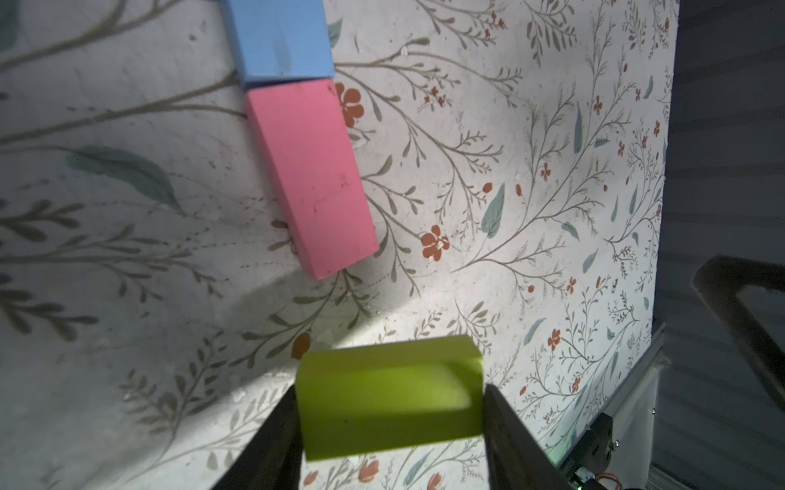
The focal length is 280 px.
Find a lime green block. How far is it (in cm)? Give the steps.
Pixel: (382, 397)
Endpoints: (298, 407), (482, 384)
Apparent span = sqrt((482 - 298)^2 + (407 - 384)^2) = 185 px
Real span: about 5.8 cm
Distance = focal length * real span / apparent span = 280 * 5.8 / 185 = 8.8 cm
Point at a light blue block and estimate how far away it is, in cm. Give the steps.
Pixel: (276, 31)
Endpoints: (230, 45), (327, 31)
Apparent span = sqrt((327 - 230)^2 + (45 - 31)^2) = 98 px
Real span: about 3.0 cm
Distance = focal length * real span / apparent span = 280 * 3.0 / 98 = 8.6 cm
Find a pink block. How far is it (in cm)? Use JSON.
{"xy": [295, 114], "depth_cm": 8.8}
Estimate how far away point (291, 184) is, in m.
0.091
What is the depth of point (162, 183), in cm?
8.4
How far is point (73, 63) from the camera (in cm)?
7.1
